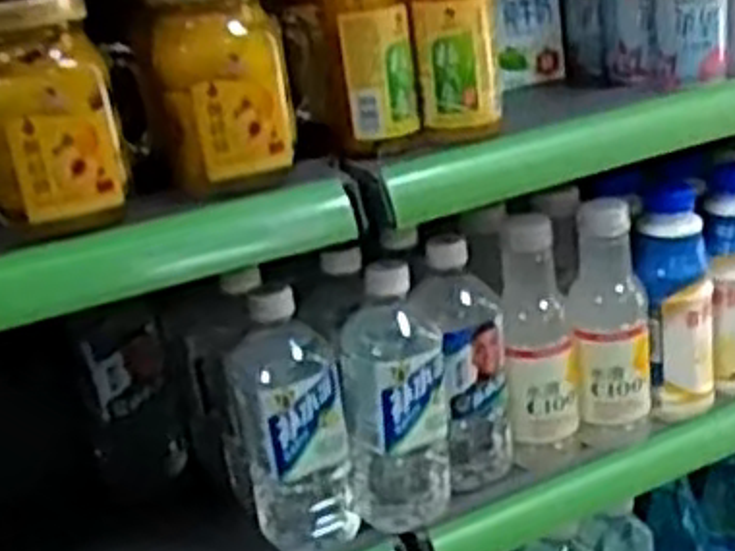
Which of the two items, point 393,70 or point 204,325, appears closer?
point 393,70

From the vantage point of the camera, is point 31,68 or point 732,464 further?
point 732,464

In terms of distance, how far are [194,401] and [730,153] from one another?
0.506 metres

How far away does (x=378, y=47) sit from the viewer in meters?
0.751

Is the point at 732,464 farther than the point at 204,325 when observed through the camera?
Yes

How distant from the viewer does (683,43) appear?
841 millimetres

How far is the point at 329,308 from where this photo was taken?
85.2cm

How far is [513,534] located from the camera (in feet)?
2.943

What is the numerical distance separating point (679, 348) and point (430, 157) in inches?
11.55

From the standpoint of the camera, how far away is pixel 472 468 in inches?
34.45

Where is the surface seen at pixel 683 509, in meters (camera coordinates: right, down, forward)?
(0.284, 0.210, 1.006)

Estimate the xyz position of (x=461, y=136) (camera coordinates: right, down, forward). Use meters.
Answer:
(0.064, -0.094, 0.785)

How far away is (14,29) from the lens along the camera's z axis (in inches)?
25.99

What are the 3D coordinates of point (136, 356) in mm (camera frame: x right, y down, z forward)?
(-181, 65, 921)

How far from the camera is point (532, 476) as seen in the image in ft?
2.974

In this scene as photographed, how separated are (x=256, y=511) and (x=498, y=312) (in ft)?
0.760

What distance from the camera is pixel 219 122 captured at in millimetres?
704

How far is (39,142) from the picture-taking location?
0.657m

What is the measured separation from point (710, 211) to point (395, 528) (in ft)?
1.201

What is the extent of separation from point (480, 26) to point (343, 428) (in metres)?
0.287

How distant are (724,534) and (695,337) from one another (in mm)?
222

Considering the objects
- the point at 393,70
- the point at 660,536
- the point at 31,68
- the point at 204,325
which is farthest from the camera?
the point at 660,536

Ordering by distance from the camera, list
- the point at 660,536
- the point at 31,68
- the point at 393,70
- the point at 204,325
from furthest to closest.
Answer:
the point at 660,536 > the point at 204,325 > the point at 393,70 > the point at 31,68
